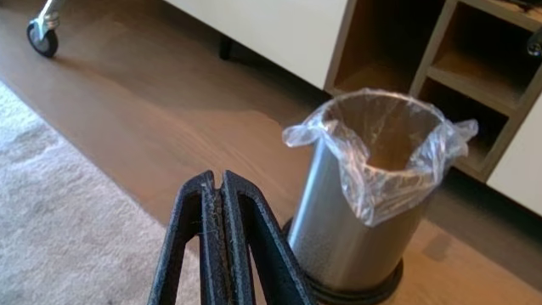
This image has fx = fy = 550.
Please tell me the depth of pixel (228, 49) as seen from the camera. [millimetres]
Approx. 1581 mm
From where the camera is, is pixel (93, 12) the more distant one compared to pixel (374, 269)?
Yep
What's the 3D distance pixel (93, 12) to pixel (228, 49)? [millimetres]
Approx. 461 mm
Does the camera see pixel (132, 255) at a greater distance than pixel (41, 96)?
Nope
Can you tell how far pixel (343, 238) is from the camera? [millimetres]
Approx. 915 mm
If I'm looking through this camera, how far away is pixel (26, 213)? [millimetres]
Approx. 1020 mm
